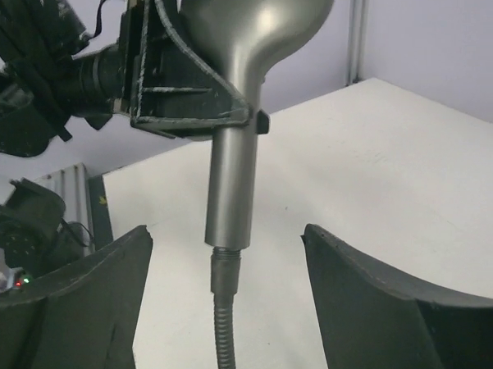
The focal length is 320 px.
Prompt: How far forward of the tool tip is the ribbed hose at (225, 260), along the tool axis? (Unit: meters) Digits only.
Response: 0.024

